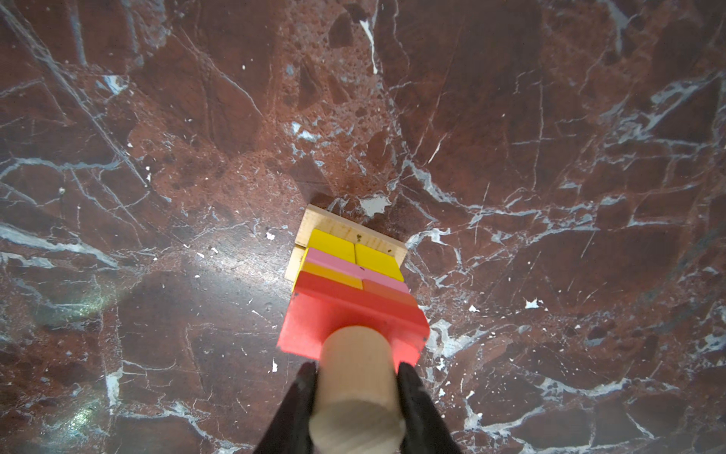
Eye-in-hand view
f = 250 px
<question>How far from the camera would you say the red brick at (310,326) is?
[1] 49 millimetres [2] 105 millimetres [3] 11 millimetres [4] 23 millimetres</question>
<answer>2</answer>
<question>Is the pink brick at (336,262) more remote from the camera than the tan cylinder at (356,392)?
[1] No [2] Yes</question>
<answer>2</answer>
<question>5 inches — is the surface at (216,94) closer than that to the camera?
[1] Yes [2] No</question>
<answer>2</answer>
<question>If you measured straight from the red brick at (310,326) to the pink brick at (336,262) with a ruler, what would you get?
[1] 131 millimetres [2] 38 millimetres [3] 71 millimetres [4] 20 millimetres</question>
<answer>2</answer>
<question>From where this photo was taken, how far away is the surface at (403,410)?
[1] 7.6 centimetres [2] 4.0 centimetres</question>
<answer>1</answer>
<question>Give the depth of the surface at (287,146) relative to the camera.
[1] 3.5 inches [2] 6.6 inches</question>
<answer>2</answer>
